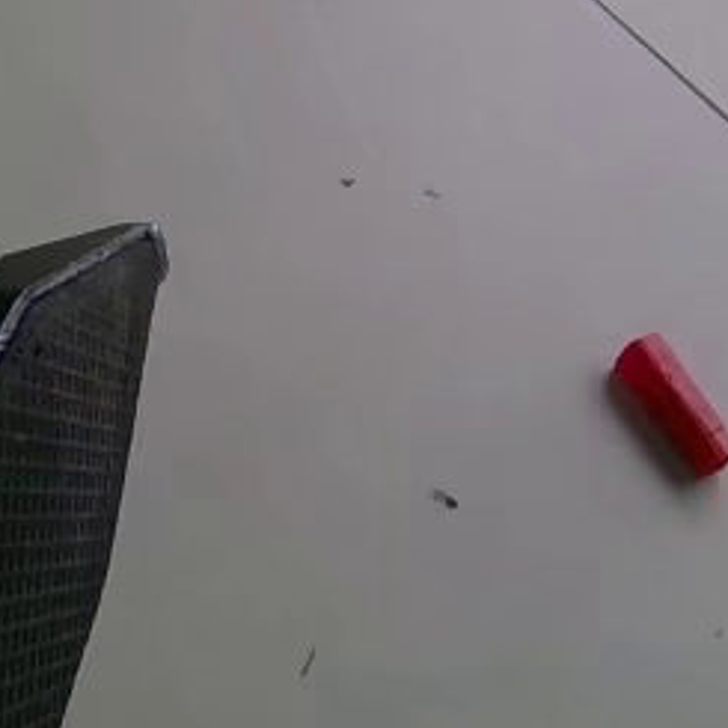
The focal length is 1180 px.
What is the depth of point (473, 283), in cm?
26.9
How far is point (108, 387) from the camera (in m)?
0.089
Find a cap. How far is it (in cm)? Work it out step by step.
Position in the image: (670, 408)
Edge pixels: (627, 346), (724, 467)
Size in the image = sqrt((724 - 627)^2 + (467 - 346)^2) = 155 px
Real size: about 3.2 cm
Depth = focal length * real size / size in the image = 1180 * 3.2 / 155 = 24.4 cm
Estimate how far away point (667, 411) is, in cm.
25.1
